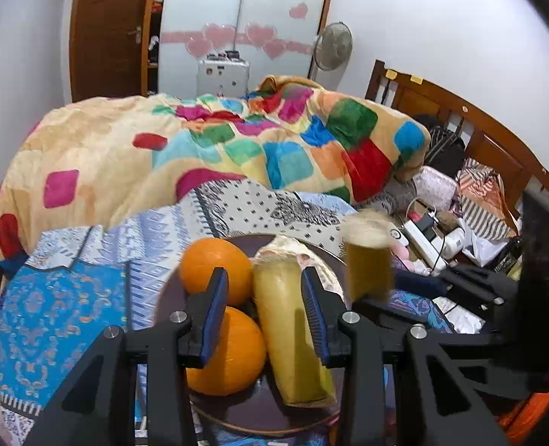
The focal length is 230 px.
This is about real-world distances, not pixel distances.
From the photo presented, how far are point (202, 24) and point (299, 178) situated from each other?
1.720 metres

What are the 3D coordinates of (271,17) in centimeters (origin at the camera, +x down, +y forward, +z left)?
(-170.9, 134.9, 0.7)

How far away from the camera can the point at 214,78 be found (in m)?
1.303

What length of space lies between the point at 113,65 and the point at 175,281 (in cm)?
252.6

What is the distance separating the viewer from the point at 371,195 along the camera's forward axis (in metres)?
0.570

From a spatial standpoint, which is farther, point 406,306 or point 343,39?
point 343,39

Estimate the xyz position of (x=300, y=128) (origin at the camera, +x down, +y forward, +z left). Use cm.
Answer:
(-31.0, 71.2, -8.6)

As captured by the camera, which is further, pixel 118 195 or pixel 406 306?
pixel 118 195

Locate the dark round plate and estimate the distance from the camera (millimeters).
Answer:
(175, 300), 179 millimeters

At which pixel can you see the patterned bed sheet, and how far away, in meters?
(77, 296), 0.162 meters

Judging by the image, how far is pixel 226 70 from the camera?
1.290 m

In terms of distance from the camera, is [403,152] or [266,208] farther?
[403,152]

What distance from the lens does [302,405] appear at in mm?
111

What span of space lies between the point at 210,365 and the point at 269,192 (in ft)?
0.937

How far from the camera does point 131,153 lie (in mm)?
391

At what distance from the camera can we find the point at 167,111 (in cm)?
63.0

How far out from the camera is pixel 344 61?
143.5 centimetres

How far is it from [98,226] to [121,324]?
0.229 meters

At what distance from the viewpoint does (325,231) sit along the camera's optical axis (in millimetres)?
285

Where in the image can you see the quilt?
(205,149)
